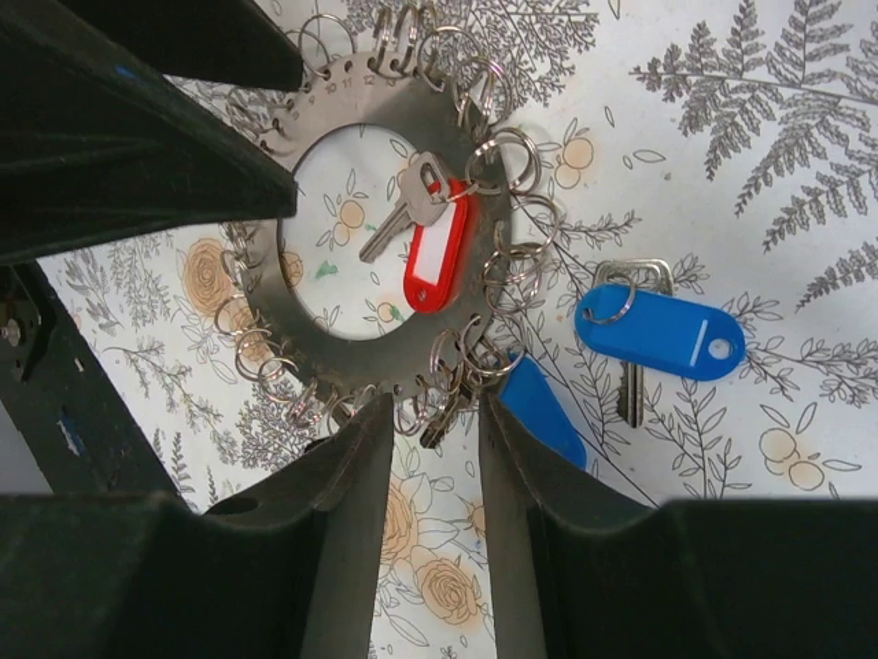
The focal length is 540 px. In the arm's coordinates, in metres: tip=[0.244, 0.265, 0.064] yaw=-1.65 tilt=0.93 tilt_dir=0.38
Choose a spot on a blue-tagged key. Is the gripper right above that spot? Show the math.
Blue-tagged key: at (672, 335)
Where the gripper would land: (503, 382)
Error right in the picture ≈ 0.055 m
Error up in the picture ≈ 0.018 m
Picture right, in the arm's axes = (cos(yaw), sin(yaw)) = (cos(-1.65), sin(-1.65)) = (-0.079, -0.997)
Picture up, in the arm's axes = (-sin(yaw), cos(yaw)) = (0.997, -0.079)
Move = error right × picture right + error up × picture up = 0.055 × (-0.079, -0.997) + 0.018 × (0.997, -0.079) = (0.014, -0.056) m
Goal = tip + move = (0.244, 0.265) + (0.014, -0.056) = (0.258, 0.209) m
Distance to move = √(0.014² + (-0.056)²) = 0.058 m
Lined up (within 0.02 m)? 0.058 ≥ 0.02, so no
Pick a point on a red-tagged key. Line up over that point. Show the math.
Red-tagged key: at (428, 284)
Where the gripper would land: (503, 382)
Error right in the picture ≈ -0.028 m
Error up in the picture ≈ 0.034 m
Picture right, in the arm's axes = (cos(yaw), sin(yaw)) = (cos(-1.65), sin(-1.65)) = (-0.079, -0.997)
Picture up, in the arm's axes = (-sin(yaw), cos(yaw)) = (0.997, -0.079)
Move = error right × picture right + error up × picture up = -0.028 × (-0.079, -0.997) + 0.034 × (0.997, -0.079) = (0.036, 0.025) m
Goal = tip + move = (0.244, 0.265) + (0.036, 0.025) = (0.280, 0.290) m
Distance to move = √(0.036² + 0.025²) = 0.044 m
Already lined up (within 0.02 m)? 0.044 ≥ 0.02, so no
